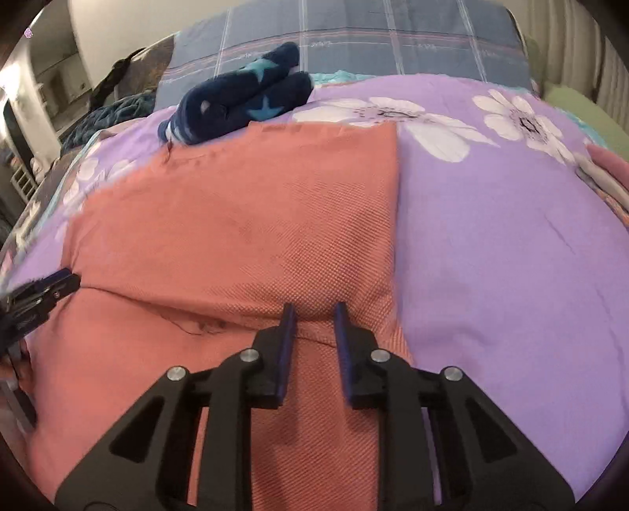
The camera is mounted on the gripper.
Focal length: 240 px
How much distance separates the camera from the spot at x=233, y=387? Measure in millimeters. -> 61 mm.
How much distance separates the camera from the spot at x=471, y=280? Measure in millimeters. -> 100 mm.
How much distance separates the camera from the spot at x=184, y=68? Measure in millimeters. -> 634 mm.
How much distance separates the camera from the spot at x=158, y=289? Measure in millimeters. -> 129 mm.
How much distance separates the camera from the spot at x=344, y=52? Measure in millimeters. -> 583 mm.
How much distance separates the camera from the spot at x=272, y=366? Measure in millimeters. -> 75 mm.
